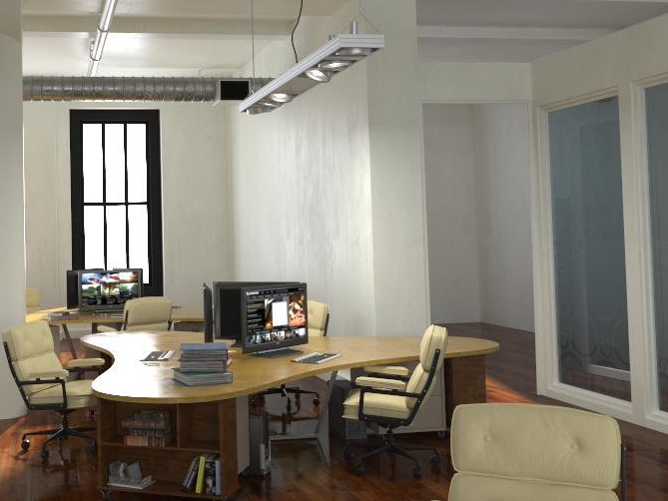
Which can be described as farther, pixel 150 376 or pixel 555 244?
pixel 555 244

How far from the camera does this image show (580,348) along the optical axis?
908cm

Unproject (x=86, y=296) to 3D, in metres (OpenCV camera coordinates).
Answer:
(-3.12, 0.60, 10.92)

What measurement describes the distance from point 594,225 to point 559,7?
3875mm

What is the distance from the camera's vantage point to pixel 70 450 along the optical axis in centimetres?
698

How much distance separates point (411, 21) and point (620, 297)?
10.8ft

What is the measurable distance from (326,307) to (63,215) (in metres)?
7.27

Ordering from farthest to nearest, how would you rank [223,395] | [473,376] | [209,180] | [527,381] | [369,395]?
[209,180] → [527,381] → [473,376] → [369,395] → [223,395]

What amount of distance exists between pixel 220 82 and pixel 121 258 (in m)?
12.6

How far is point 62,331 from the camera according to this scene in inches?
574

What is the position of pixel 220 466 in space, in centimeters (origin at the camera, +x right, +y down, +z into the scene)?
(-70, 133, 549)

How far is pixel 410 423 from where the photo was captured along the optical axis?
20.7 feet

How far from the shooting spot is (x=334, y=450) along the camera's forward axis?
7.12 m

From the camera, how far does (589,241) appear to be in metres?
8.86

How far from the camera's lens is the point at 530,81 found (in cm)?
952

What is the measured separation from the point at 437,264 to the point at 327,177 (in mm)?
6903

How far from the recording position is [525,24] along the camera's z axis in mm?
12300

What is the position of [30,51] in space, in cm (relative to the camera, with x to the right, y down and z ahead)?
(-436, -288, 1219)

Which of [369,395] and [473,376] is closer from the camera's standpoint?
[369,395]

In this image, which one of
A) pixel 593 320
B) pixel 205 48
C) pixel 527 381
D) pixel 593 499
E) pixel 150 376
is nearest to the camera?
pixel 593 499

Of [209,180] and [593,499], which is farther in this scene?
[209,180]

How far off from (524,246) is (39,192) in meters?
8.16

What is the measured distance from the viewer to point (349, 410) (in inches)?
251
